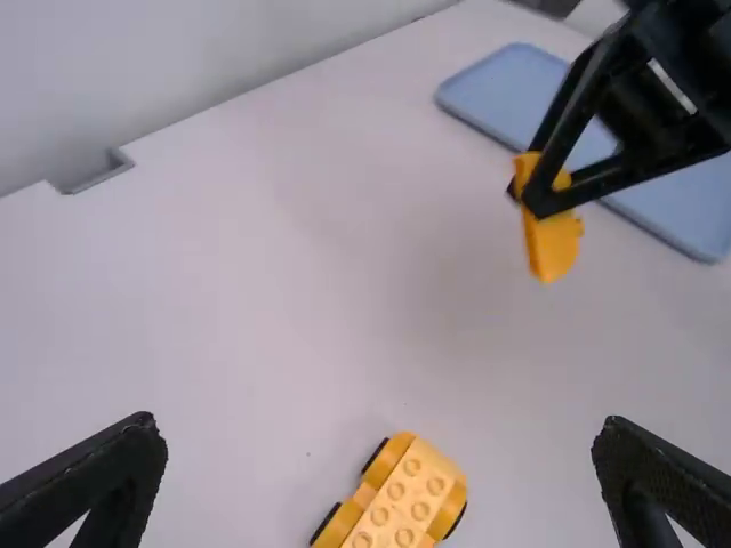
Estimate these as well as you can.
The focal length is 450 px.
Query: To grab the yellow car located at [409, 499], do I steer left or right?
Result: right
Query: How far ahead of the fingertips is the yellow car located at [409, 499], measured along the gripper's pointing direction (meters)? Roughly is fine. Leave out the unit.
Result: 0.09
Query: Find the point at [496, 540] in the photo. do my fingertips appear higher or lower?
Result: higher
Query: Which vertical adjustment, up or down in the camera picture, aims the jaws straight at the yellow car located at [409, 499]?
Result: down
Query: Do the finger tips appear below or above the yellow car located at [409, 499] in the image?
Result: above
